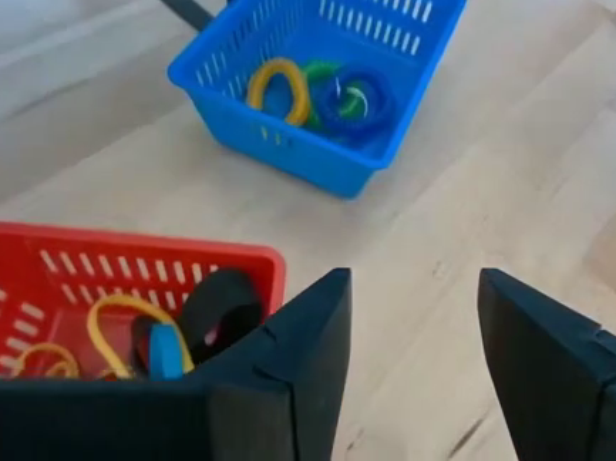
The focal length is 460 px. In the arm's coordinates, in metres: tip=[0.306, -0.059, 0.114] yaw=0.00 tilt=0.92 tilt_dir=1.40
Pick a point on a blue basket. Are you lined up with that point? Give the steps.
Blue basket: at (340, 6)
Where the gripper would land, going straight down: (334, 387)
Gap right in the image ≈ -0.011 m
Gap up in the image ≈ 0.242 m
Image right, in the arm's axes = (cos(yaw), sin(yaw)) = (cos(0.00), sin(0.00)) = (1.000, 0.000)
Image up, in the arm's axes = (-sin(yaw), cos(yaw)) = (0.000, 1.000)
Move = gap right × image right + gap up × image up = -0.011 × (1.000, 0.000) + 0.242 × (0.000, 1.000) = (-0.011, 0.242) m
New position = tip + move = (0.306, -0.059) + (-0.011, 0.242) = (0.295, 0.183) m
Distance to move = √((-0.011)² + 0.242²) = 0.242 m
Lined up (within 0.02 m)? 0.242 ≥ 0.02, so no
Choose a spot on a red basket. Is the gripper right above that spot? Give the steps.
Red basket: at (27, 275)
Where the gripper would land, going straight down: (334, 387)
Gap right in the image ≈ -0.129 m
Gap up in the image ≈ 0.031 m
Image right, in the arm's axes = (cos(yaw), sin(yaw)) = (cos(0.00), sin(0.00)) = (1.000, 0.000)
Image up, in the arm's axes = (-sin(yaw), cos(yaw)) = (0.000, 1.000)
Move = gap right × image right + gap up × image up = -0.129 × (1.000, 0.000) + 0.031 × (0.000, 1.000) = (-0.129, 0.031) m
New position = tip + move = (0.306, -0.059) + (-0.129, 0.031) = (0.177, -0.028) m
Distance to move = √((-0.129)² + 0.031²) = 0.133 m
Lined up (within 0.02 m)? 0.133 ≥ 0.02, so no
